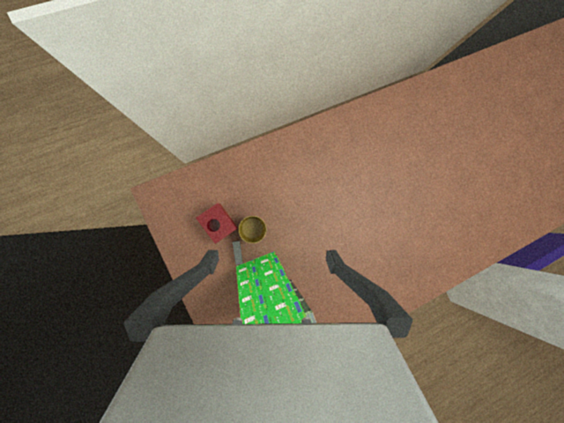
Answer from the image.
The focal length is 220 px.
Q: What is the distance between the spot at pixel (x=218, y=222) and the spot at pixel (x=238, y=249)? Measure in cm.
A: 8.0
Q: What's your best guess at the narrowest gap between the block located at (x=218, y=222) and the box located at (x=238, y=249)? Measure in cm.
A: 2.0
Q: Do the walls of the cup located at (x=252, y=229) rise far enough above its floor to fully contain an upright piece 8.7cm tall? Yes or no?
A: No
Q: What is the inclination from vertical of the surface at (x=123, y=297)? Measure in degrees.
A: 0
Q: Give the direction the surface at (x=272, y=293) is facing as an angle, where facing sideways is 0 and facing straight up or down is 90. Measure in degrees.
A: 17
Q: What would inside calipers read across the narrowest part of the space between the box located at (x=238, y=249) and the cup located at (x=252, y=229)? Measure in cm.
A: 1.3
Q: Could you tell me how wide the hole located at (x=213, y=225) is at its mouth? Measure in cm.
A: 2.9
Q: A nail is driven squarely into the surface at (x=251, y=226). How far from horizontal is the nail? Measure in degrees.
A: 90
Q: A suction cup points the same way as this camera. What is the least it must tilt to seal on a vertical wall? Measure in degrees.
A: 82
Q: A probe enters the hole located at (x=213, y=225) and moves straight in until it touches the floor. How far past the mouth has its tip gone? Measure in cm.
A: 3.2
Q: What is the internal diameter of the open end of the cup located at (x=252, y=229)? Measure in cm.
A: 6.1
